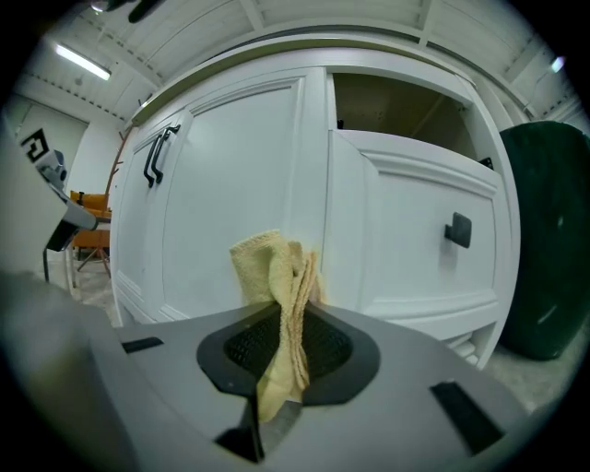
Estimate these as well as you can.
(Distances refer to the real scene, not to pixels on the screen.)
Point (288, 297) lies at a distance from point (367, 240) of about 8.7 centimeters.
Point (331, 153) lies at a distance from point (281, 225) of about 9.1 centimeters.
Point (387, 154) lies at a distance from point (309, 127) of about 9.1 centimeters.
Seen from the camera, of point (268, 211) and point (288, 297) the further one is point (268, 211).
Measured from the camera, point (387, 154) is 11.9 centimeters away.
